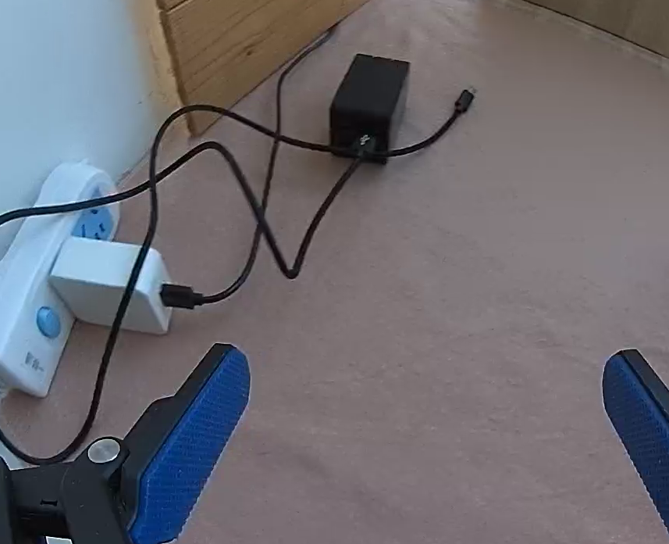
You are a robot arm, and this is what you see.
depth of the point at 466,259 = 0.251 m
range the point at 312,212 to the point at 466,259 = 0.089 m
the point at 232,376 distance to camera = 0.112 m
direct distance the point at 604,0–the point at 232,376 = 0.501 m
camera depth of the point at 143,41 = 0.243 m
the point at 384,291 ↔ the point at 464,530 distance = 0.122 m
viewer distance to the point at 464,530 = 0.177 m
